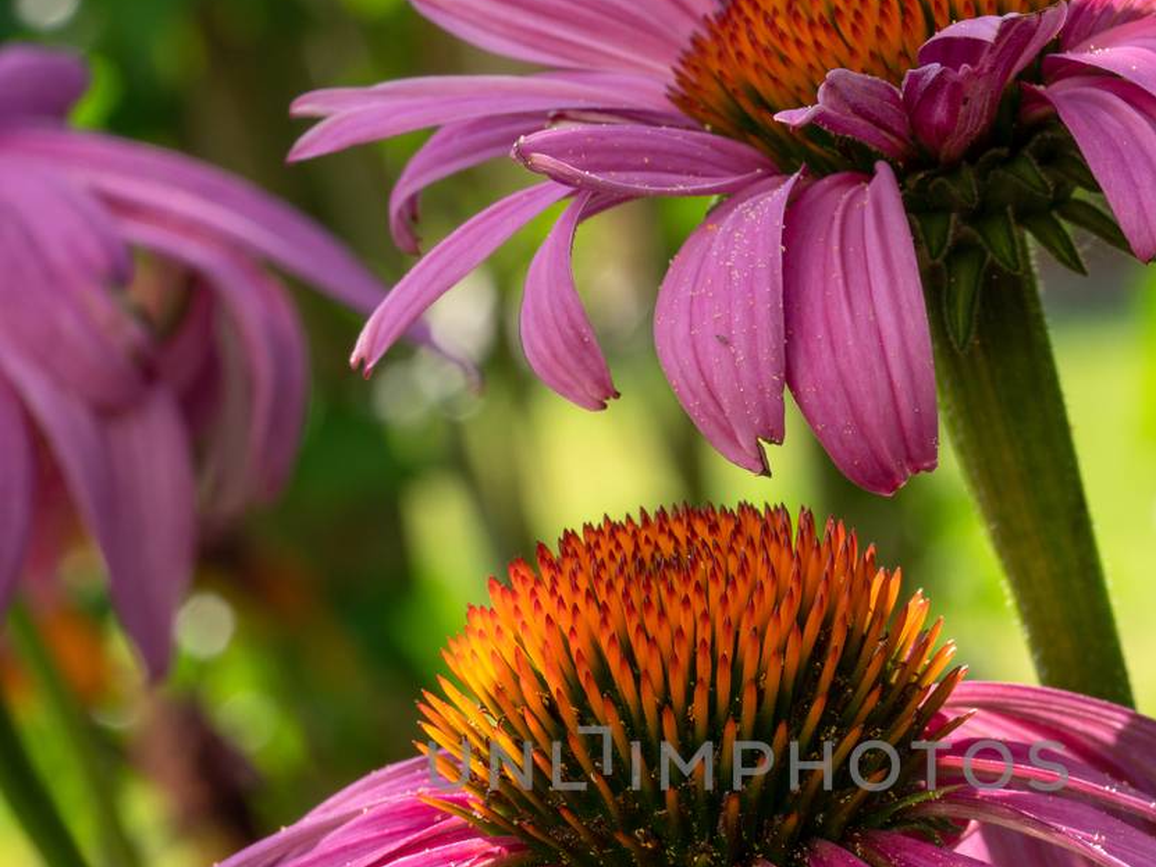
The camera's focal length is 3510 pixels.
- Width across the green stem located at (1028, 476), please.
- roughly 0.8 centimetres
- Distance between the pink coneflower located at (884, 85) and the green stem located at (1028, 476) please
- roughly 3.4 centimetres
